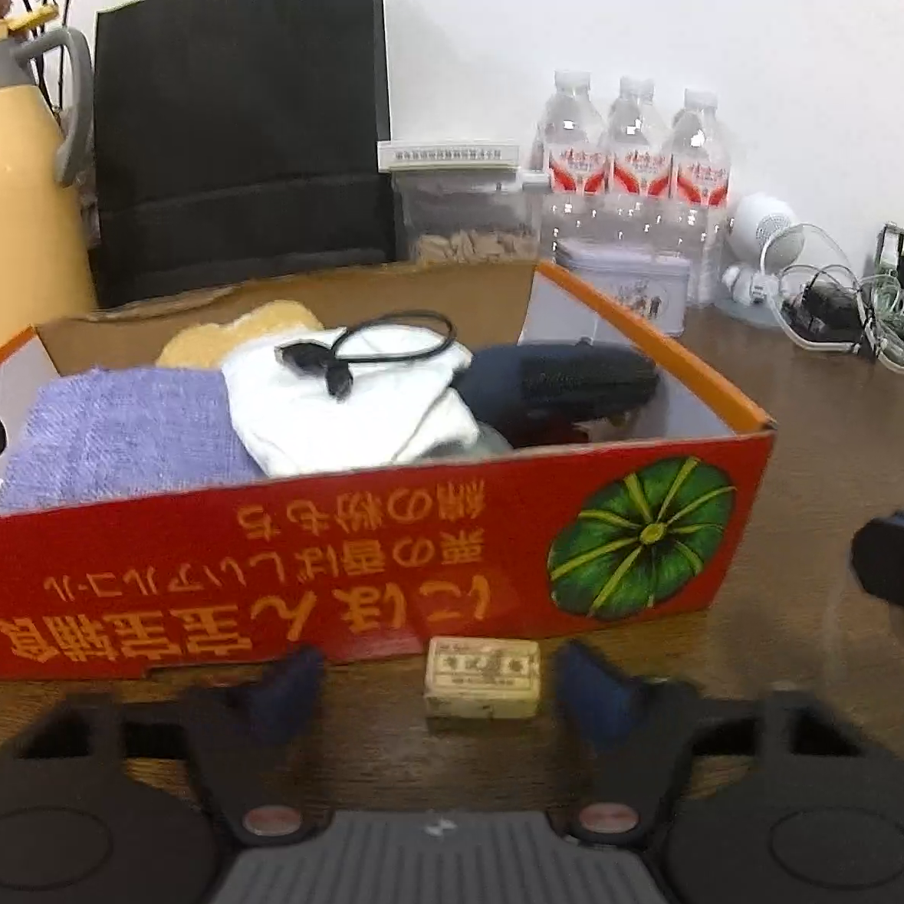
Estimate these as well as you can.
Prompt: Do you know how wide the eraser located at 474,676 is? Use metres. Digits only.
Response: 0.031

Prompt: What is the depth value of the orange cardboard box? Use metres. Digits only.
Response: 0.146

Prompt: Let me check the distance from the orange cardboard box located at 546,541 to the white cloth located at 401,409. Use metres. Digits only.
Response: 0.053

